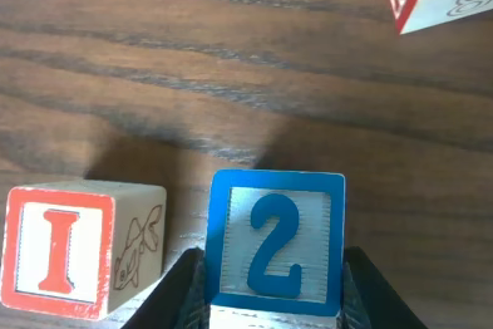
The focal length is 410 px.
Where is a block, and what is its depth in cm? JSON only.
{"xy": [84, 224], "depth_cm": 9.7}
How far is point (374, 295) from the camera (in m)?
0.070
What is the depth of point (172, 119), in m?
0.127
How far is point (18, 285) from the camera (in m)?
0.099
